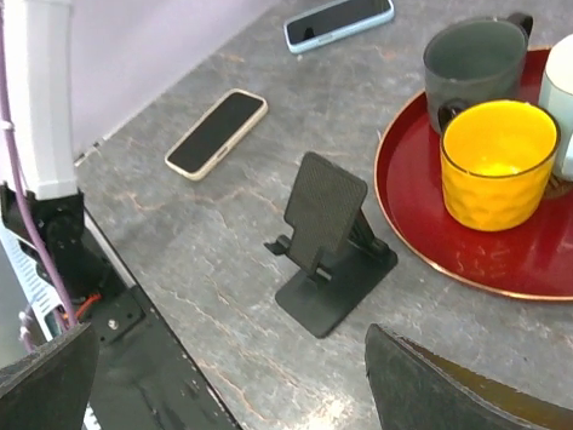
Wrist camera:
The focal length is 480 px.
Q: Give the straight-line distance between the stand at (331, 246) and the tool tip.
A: about 25.3 centimetres
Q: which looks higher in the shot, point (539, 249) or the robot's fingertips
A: point (539, 249)
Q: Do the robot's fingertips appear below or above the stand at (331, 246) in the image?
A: below
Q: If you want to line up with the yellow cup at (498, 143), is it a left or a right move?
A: right
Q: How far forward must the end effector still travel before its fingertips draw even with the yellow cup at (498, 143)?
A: about 28.9 centimetres
